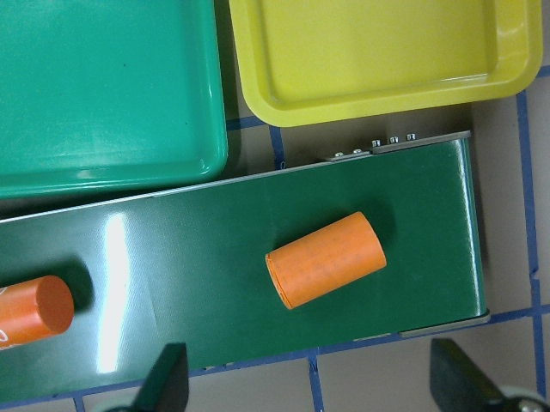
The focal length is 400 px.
<question>Pick the farther one: the surface at 197,263 or the surface at 15,210. Return JSON.</question>
<answer>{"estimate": "surface at 15,210"}</answer>
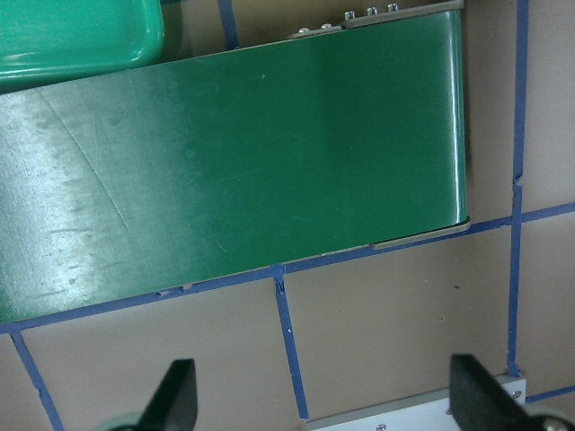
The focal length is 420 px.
<question>Pick the farther one: the surface at 555,189 or the surface at 171,391. Return JSON.</question>
<answer>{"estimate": "surface at 555,189"}</answer>
